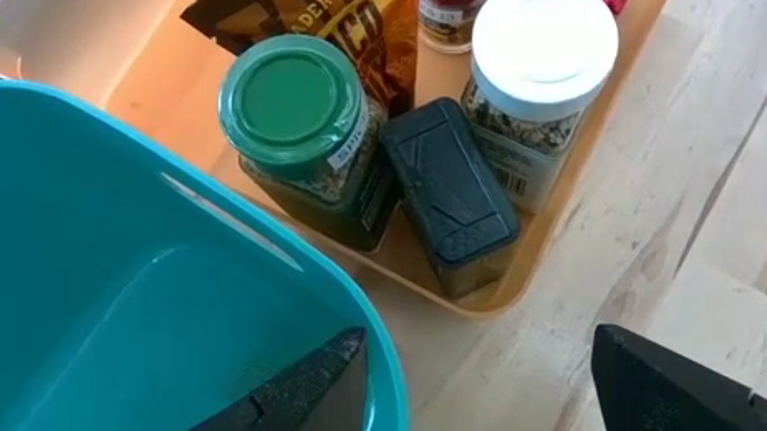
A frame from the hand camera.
Prompt: Give the two-axis move, ignoring depth, that centers the gripper on the brown packet at x=332, y=17.
A: 4.7 cm right / 7.0 cm up
B: 4.7 cm left / 7.0 cm down
C: 4.7 cm left / 7.0 cm up
D: 4.7 cm right / 7.0 cm down
Response: C

Prompt: What's the approach-axis offset to the brown packet at x=332, y=17 from the fingertips?
A: 7.9 cm
B: 11.4 cm
Response: B

